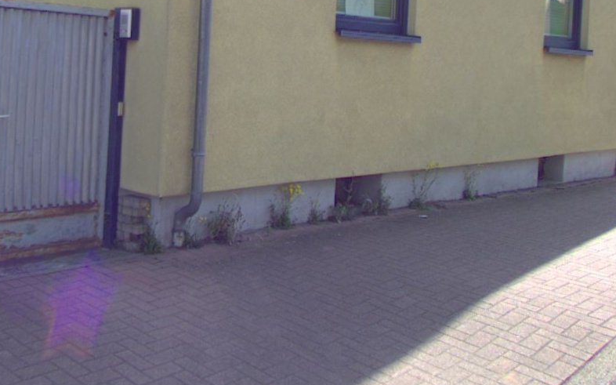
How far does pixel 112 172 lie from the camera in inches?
189

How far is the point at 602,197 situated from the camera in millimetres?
9318

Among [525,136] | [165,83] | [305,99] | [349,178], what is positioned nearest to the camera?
[165,83]

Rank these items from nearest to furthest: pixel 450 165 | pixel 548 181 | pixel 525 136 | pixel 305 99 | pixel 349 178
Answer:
pixel 305 99, pixel 349 178, pixel 450 165, pixel 525 136, pixel 548 181

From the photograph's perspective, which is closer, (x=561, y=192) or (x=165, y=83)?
(x=165, y=83)

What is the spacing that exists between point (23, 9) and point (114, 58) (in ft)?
2.15

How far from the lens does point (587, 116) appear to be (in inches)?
401

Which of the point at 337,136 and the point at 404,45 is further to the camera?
the point at 404,45

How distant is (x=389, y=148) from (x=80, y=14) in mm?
3351

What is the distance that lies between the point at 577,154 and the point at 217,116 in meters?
6.23

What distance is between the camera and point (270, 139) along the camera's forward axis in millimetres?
5934

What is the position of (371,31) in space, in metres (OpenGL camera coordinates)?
(0.52, 1.29, -6.71)

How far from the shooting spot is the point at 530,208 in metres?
8.17

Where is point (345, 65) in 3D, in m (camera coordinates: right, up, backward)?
(0.30, 0.99, -6.52)

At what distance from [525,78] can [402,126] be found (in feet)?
7.58

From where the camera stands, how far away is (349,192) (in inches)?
273

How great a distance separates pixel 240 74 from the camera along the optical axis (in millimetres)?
5600

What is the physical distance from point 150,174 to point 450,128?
12.1 feet

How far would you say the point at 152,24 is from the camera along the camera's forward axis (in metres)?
4.90

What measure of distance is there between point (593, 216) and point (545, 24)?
7.38 ft

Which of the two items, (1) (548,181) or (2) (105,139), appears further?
(1) (548,181)

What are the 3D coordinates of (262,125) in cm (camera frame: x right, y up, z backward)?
(-33, 47, -584)

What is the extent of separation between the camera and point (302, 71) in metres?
6.13
